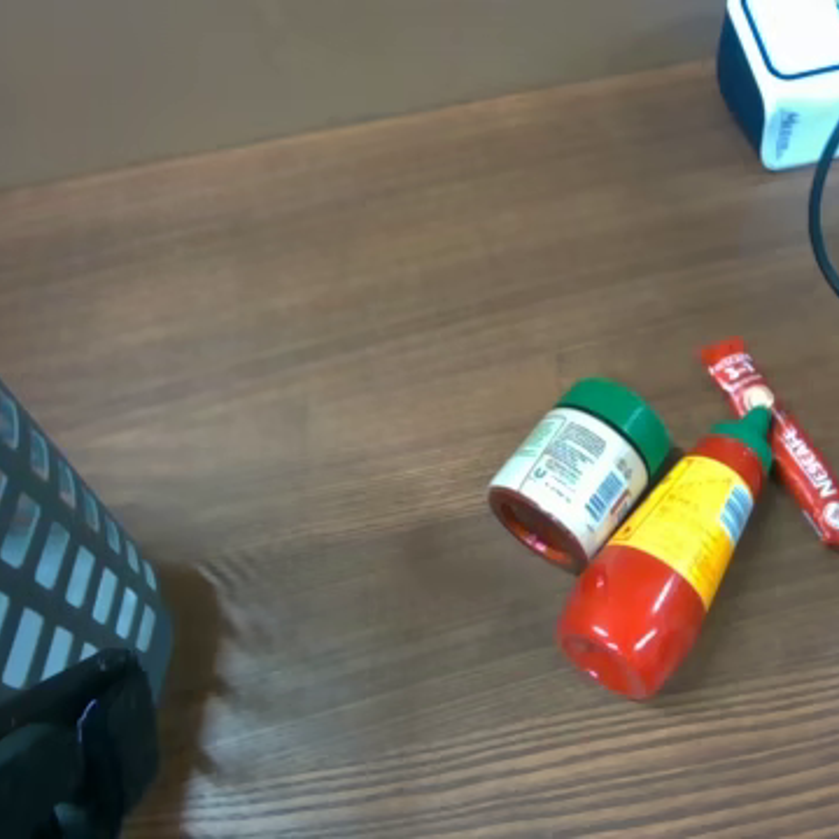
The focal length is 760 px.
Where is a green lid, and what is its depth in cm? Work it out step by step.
Position in the image: (600, 397)
Opposite edges: (576, 383), (668, 454)
Span in pixels = sqrt((668 - 576)**2 + (454 - 383)**2) = 116 px
Physical span ~ 6.3 cm
Distance = focal length * physical span / span in pixels = 760 * 6.3 / 116 = 41.3 cm
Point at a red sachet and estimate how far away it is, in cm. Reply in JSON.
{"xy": [837, 523], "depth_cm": 40.4}
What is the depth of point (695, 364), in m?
0.482
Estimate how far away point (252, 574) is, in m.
0.425
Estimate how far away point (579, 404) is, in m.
0.393
